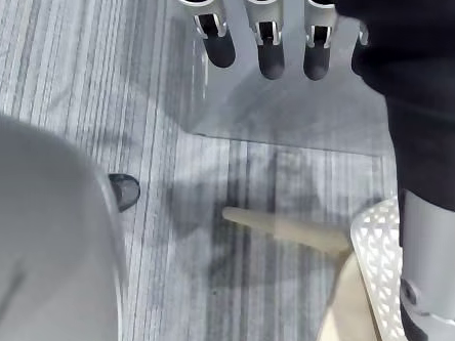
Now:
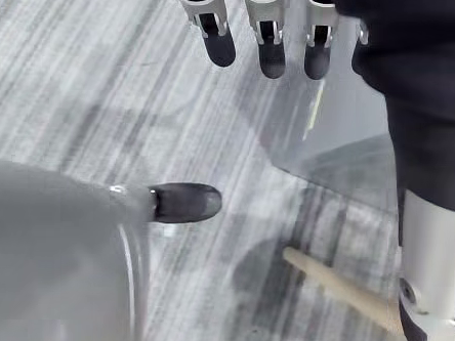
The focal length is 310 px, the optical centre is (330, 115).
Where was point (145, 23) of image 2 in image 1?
out of view
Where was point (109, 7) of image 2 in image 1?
out of view
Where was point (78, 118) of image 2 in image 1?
out of view
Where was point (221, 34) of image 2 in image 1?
on the gripper
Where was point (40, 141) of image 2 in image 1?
out of view
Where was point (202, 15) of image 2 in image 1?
on the gripper
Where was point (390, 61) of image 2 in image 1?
on the gripper
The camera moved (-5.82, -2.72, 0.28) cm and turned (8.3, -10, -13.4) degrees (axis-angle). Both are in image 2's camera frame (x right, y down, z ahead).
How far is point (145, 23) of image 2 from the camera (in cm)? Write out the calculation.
Match in image 1: out of view, so can't triangulate
Estimated depth ~ 56.6 cm
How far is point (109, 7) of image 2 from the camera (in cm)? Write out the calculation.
Match in image 1: out of view, so can't triangulate
Estimated depth ~ 55.4 cm
